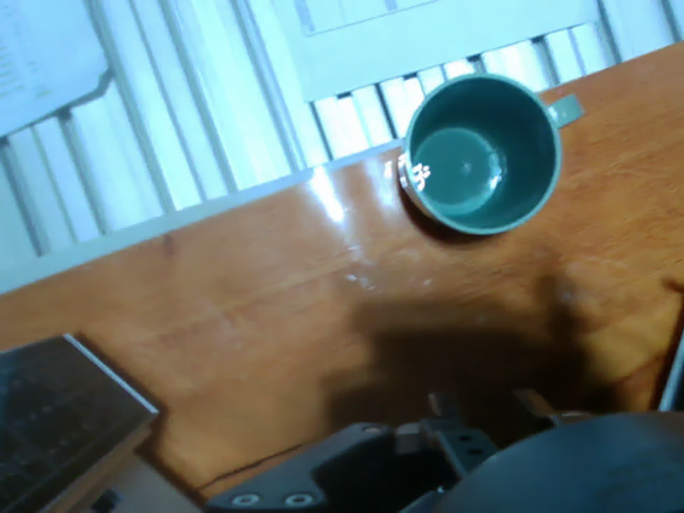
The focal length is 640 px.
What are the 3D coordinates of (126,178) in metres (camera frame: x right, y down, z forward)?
(-0.144, -0.052, 0.439)

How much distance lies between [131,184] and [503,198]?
0.246 metres

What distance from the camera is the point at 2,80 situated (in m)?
0.436

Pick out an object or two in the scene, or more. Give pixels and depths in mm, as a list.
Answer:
- bowl (482, 151): 429 mm

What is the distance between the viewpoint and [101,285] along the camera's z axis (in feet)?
1.448

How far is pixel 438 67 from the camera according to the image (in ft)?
1.419

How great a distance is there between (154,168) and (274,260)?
0.100 m

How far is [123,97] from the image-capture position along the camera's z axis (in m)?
0.438

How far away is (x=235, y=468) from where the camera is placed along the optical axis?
1.456ft

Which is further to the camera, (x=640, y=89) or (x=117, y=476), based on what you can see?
(x=640, y=89)

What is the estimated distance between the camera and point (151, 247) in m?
0.440

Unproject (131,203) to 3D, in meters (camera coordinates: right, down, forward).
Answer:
(-0.140, -0.036, 0.440)

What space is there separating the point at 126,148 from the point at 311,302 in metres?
0.160

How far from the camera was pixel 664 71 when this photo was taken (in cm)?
42.9

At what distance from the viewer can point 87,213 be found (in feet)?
1.446

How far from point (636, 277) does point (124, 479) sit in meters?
0.351

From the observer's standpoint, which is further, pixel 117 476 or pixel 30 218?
pixel 30 218
